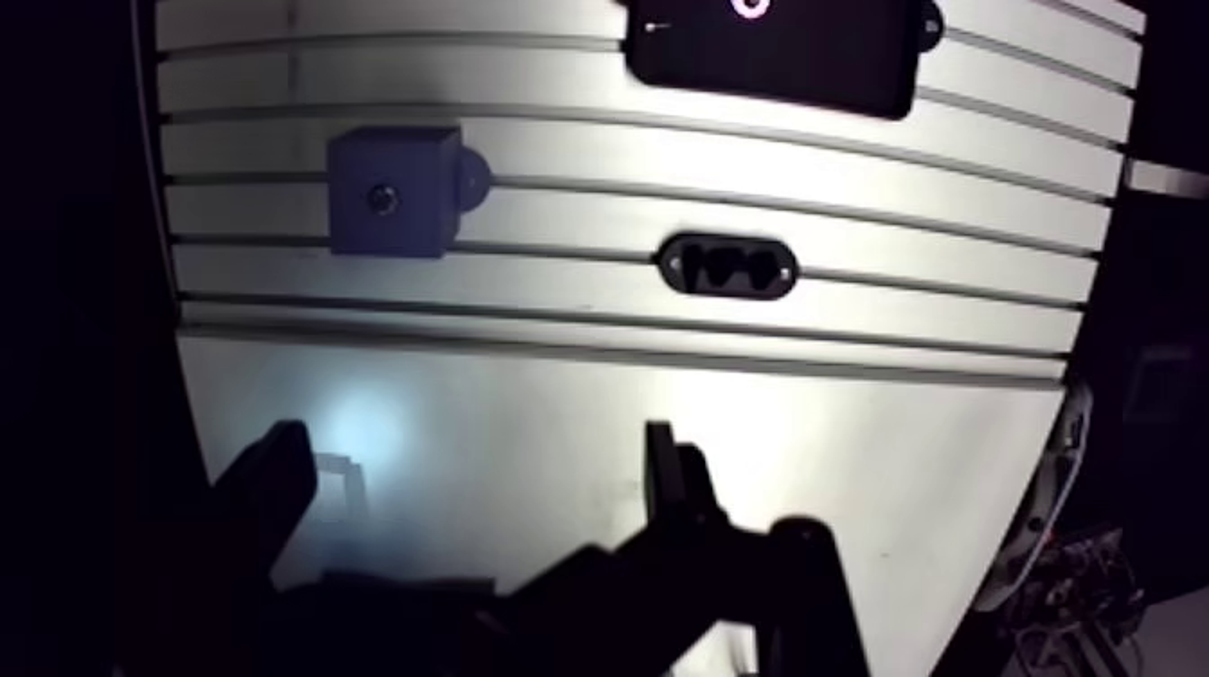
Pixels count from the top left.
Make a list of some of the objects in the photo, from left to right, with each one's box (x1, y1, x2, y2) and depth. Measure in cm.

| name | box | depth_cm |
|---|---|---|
| purple box | [327, 128, 491, 259] | 40.2 |
| black rectangular device | [626, 0, 927, 119] | 42.6 |
| black oval socket | [655, 232, 799, 301] | 47.2 |

